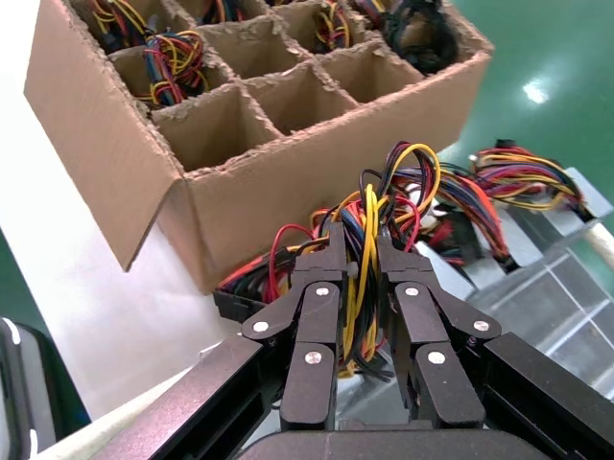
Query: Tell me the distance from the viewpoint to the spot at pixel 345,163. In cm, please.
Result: 43.2
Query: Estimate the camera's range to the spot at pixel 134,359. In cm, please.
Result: 48.2
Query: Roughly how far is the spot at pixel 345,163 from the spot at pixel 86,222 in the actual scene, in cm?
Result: 34.7
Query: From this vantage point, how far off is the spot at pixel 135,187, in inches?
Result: 13.9
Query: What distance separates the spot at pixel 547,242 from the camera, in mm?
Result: 448
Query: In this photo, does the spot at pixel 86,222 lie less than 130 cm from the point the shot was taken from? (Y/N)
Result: Y
